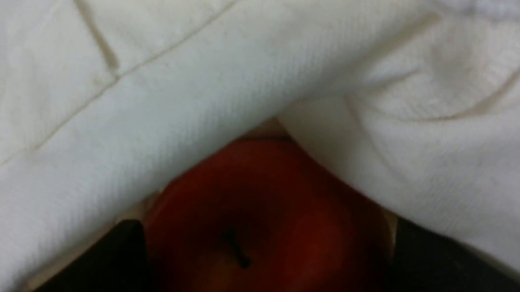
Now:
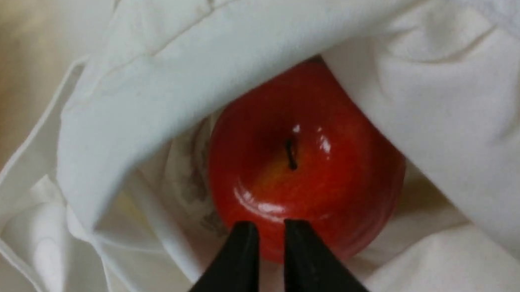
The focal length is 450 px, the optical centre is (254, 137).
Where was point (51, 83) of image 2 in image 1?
out of view
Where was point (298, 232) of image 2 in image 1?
on the gripper
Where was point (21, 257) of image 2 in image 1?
out of view
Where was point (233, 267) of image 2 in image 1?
on the gripper
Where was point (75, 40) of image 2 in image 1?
out of view
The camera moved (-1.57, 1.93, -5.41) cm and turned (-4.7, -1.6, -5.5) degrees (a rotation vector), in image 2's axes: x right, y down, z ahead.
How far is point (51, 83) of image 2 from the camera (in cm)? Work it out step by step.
In image 1: out of view, so can't triangulate
Depth ≈ 26.6 cm
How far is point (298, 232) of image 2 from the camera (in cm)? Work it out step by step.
In image 1: it moves with the camera, so can't triangulate
Depth ≈ 10.5 cm
